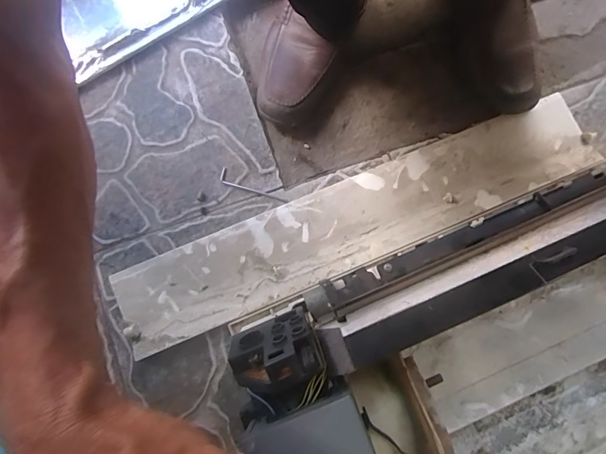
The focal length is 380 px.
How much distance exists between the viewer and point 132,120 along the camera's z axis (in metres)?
0.512

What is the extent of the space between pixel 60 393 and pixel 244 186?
34.3cm

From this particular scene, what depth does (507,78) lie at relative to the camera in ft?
1.555

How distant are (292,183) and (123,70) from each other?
0.275 metres

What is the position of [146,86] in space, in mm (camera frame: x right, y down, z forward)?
(-209, -189, 520)

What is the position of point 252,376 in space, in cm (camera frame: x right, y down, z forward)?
(-3.6, 10.8, 27.6)

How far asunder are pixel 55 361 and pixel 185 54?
1.492 feet

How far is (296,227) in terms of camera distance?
1.563ft

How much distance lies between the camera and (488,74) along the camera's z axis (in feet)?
1.581

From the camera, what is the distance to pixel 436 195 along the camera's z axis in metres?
0.476

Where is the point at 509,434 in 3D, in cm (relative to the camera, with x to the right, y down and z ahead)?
(23.3, 23.4, 42.1)

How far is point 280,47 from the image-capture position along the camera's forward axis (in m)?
0.489

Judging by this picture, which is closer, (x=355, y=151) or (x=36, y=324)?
(x=36, y=324)

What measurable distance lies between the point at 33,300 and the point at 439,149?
450 mm

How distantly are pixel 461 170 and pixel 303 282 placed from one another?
24.6 cm

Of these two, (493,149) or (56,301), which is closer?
(56,301)

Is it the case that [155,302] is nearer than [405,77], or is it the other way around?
[155,302]

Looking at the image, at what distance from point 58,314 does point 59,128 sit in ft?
0.366

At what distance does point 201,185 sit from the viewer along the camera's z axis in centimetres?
49.0

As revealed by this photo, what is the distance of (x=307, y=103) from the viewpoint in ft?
1.675

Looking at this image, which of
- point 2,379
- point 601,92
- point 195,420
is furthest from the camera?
point 601,92

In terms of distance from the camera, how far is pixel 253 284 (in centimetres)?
46.6

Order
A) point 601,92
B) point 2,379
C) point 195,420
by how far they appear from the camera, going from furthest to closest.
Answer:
1. point 601,92
2. point 195,420
3. point 2,379
